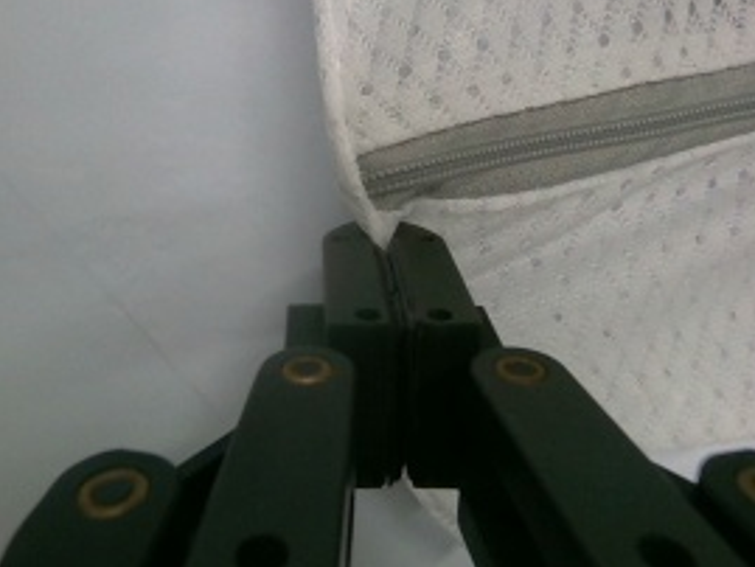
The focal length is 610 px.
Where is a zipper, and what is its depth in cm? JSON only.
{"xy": [624, 116], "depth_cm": 12.0}
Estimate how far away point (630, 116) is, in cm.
12.1
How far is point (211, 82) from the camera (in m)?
0.121
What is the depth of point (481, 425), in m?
0.066
